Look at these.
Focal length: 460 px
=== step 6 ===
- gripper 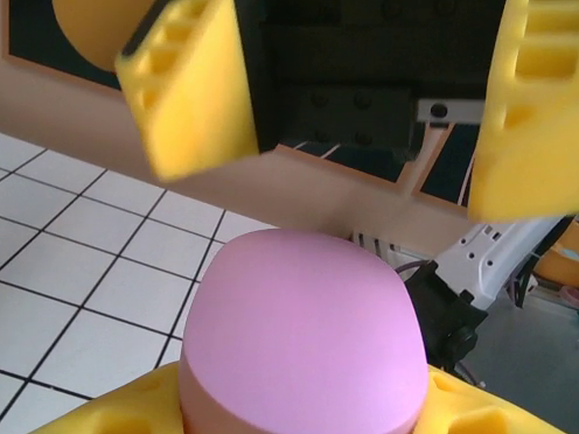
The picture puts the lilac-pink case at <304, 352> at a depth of 6.6 cm.
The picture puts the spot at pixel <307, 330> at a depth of 7.0 cm.
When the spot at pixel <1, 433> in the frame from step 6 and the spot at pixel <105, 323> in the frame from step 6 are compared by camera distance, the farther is the spot at pixel <105, 323> in the frame from step 6.
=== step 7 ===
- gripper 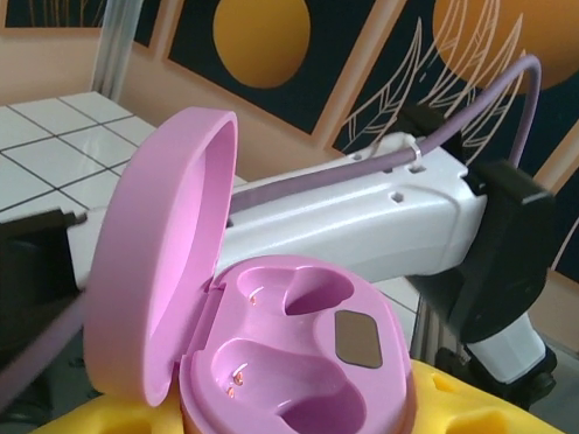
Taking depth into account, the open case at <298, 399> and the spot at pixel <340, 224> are 12.0 cm apart.
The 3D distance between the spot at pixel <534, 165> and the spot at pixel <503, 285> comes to 57.1 cm.
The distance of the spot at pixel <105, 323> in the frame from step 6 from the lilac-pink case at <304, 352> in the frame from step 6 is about 46.5 cm.
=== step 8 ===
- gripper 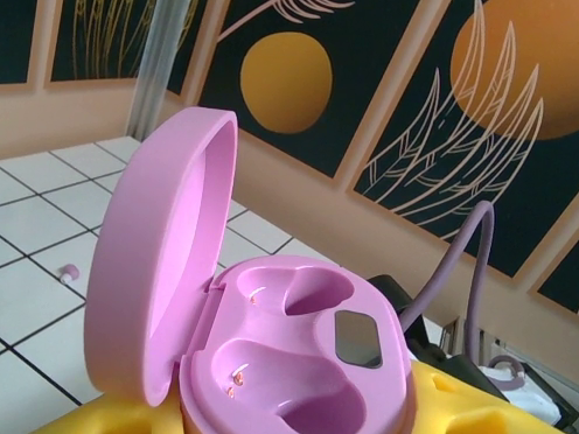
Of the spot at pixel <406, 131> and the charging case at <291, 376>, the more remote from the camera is the spot at pixel <406, 131>.
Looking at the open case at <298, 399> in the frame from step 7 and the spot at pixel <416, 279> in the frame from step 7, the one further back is the spot at pixel <416, 279> in the frame from step 7.
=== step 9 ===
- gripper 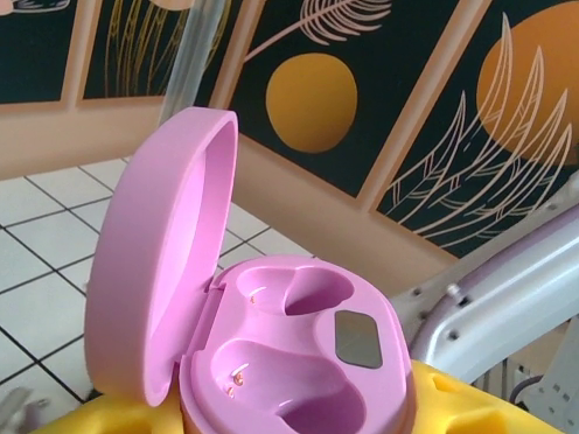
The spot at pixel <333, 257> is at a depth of 89.8 cm.
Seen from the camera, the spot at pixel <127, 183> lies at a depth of 6.5 cm.
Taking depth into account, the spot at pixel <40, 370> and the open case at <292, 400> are 44.5 cm apart.
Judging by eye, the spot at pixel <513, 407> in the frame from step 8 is 7.0 cm from the camera.
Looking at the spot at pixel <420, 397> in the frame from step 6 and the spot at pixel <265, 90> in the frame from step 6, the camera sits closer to the spot at pixel <420, 397> in the frame from step 6.
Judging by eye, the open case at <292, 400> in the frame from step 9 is 7.6 cm from the camera.
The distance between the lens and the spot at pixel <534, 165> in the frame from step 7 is 72.8 cm.
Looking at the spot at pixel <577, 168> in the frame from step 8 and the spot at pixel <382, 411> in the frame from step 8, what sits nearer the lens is the spot at pixel <382, 411> in the frame from step 8.
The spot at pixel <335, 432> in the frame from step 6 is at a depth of 5.9 cm.
